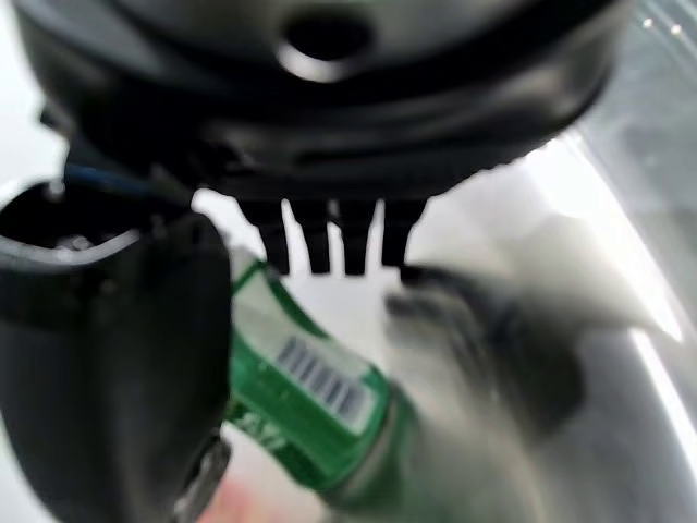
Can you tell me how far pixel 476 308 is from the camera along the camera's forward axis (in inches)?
4.14

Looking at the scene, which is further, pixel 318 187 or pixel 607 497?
pixel 607 497

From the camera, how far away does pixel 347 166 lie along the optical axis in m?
0.06

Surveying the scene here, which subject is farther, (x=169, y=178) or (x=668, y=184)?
(x=668, y=184)

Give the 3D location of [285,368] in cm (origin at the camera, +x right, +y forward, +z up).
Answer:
(-1.8, 9.9, -2.9)

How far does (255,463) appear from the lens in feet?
0.38

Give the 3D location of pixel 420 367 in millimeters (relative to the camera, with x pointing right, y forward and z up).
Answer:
(23, 101, -29)

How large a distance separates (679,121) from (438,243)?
0.11 m

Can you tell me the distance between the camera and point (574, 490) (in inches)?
3.04

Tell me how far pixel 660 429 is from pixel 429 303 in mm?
80

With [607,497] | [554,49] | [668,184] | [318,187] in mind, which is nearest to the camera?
[554,49]

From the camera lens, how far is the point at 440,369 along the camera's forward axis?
0.322ft

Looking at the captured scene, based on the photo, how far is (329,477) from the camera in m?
0.09

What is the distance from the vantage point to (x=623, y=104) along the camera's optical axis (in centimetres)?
14.4

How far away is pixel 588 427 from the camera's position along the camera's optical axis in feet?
0.26

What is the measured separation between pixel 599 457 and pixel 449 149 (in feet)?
0.26

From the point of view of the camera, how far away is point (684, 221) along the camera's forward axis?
11.9 centimetres

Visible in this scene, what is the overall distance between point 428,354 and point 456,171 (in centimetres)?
5.9

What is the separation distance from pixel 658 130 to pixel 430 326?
0.421 feet

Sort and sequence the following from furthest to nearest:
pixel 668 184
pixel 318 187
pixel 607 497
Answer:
1. pixel 668 184
2. pixel 607 497
3. pixel 318 187

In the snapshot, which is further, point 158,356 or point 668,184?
point 668,184

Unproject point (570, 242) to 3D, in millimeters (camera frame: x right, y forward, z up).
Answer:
(76, 113, 10)

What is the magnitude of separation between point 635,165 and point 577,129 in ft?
0.10
